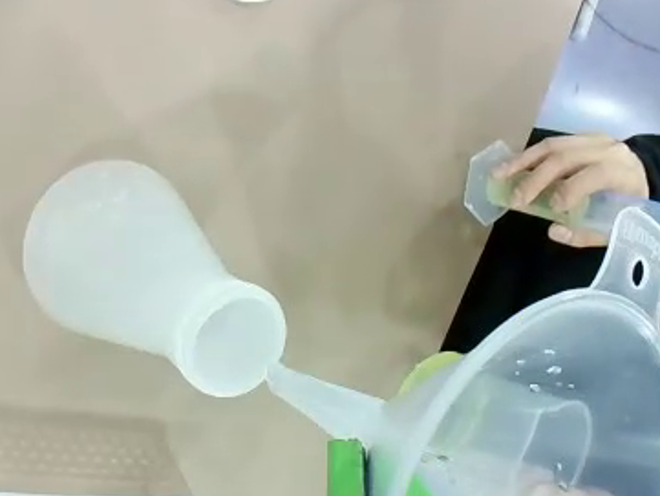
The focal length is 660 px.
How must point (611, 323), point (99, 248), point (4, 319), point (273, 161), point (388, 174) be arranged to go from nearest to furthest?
point (611, 323)
point (99, 248)
point (4, 319)
point (273, 161)
point (388, 174)

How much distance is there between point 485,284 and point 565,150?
21.4cm

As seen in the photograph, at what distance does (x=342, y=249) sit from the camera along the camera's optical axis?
504 mm

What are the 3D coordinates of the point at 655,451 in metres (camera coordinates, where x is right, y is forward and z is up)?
(0.099, 0.178, -0.060)

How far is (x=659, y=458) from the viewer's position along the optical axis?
0.581 feet

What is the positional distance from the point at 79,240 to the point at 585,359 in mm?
266

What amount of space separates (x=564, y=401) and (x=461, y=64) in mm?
397

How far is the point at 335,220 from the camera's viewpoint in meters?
0.492

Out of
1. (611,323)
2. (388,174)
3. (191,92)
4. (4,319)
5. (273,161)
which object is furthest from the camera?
(388,174)

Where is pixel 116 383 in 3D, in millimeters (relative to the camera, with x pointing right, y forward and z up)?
(-141, 413, -87)

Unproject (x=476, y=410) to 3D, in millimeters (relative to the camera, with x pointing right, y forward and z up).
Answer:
(44, 190, -48)

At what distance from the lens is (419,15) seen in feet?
1.609

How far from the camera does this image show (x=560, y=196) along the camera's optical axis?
46.7 centimetres

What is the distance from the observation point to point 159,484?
0.452 meters

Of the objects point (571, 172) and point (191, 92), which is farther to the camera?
point (571, 172)

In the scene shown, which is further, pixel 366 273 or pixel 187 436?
pixel 366 273

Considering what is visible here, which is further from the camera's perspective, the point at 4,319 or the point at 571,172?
the point at 571,172

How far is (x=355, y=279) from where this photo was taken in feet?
1.700

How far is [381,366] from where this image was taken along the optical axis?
562 millimetres

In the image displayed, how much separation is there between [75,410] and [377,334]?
0.258 m

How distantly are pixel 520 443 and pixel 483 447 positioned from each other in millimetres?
12

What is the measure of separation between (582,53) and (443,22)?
73.19 inches

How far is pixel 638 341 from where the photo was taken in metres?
0.168
